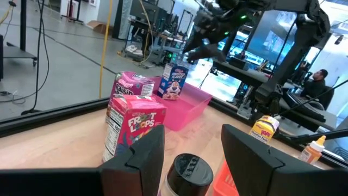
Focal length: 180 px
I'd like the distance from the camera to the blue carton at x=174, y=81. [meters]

approximately 0.613 m

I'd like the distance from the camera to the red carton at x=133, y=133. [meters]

approximately 0.255 m

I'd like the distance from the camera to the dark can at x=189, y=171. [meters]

approximately 0.160 m

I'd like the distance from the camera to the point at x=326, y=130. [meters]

approximately 0.847 m

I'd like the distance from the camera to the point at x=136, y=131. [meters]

approximately 0.257 m

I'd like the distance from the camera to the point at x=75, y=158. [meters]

approximately 0.278 m

